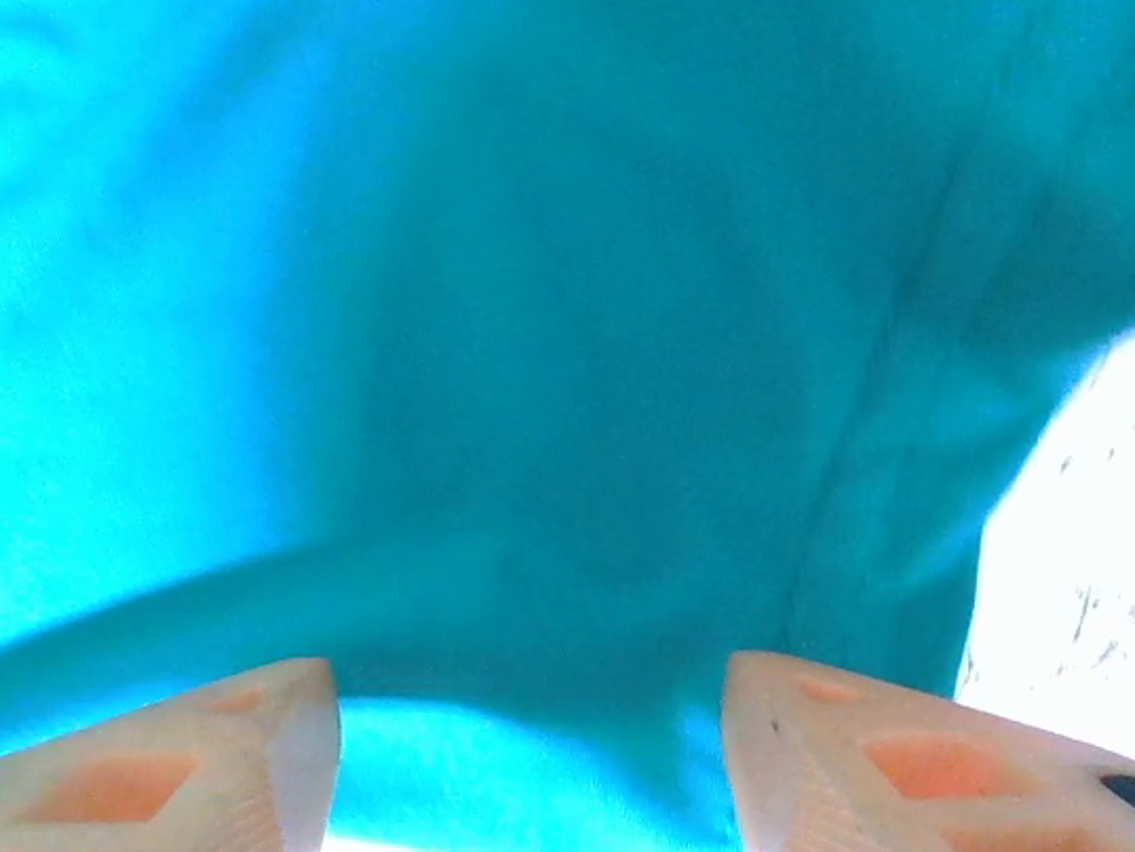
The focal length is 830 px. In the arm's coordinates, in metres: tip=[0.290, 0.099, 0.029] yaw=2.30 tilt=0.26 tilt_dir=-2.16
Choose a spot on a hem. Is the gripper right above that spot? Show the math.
Hem: pixel (515, 760)
Where the gripper would land: (537, 628)
Error right in the image ≈ -0.003 m
Error up in the image ≈ -0.019 m
Image right, in the arm's axes = (cos(yaw), sin(yaw)) = (cos(2.30), sin(2.30)) = (-0.666, 0.746)
Image up, in the arm's axes = (-sin(yaw), cos(yaw)) = (-0.746, -0.666)
Move = error right × image right + error up × image up = -0.003 × (-0.666, 0.746) + (-0.019) × (-0.746, -0.666) = (0.016, 0.010) m
Target = tip + move = (0.290, 0.099) + (0.016, 0.010) = (0.306, 0.109) m
Length of the move = √(0.016² + 0.010²) = 0.019 m
Lined up (within 0.02 m)? 0.019 < 0.02, so yes
